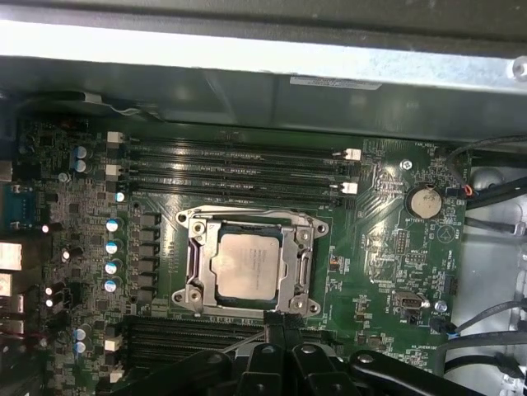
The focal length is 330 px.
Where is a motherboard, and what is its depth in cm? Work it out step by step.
Location: (187, 228)
Edge pixels: (51, 255), (456, 277)
Size in the image = sqrt((456 - 51)^2 + (277 - 255)^2) = 406 px
Actual size ≈ 28.3 cm
Distance from the camera = focal length * actual size / size in the image = 330 * 28.3 / 406 = 23.0 cm
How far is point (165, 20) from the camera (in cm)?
6.7
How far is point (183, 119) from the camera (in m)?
0.206
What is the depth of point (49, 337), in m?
0.224
